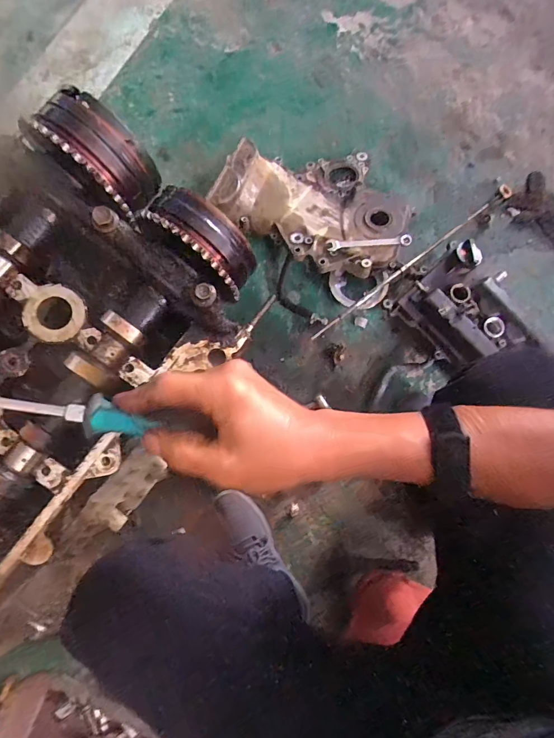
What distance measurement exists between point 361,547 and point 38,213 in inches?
28.08

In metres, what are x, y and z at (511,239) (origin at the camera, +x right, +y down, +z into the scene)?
(0.483, -0.267, 0.817)

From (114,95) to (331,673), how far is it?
4.298ft

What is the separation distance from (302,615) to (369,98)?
1.060 metres

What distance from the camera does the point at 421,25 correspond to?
91.6cm

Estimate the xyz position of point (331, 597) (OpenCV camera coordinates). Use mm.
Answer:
(96, 404, 701)

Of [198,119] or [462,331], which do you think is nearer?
[462,331]

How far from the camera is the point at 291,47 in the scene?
99.9 cm

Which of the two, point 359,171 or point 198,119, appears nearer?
point 359,171

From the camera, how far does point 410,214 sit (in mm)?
812

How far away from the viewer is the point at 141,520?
0.725 m

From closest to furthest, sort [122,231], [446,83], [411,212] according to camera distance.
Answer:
[122,231], [411,212], [446,83]

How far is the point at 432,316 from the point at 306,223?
1.003 ft

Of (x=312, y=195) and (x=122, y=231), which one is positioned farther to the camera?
(x=312, y=195)

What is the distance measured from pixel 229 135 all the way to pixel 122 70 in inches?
13.73

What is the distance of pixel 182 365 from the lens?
28.7 cm

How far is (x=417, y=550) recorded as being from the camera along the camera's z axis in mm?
708

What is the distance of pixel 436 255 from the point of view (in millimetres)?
813

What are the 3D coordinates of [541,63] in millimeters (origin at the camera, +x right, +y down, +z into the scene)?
(589, -679, 883)

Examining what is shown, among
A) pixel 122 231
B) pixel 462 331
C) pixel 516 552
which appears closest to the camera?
pixel 122 231

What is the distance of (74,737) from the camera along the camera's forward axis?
0.655m

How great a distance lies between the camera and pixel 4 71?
1093 mm

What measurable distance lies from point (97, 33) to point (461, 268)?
1121 millimetres
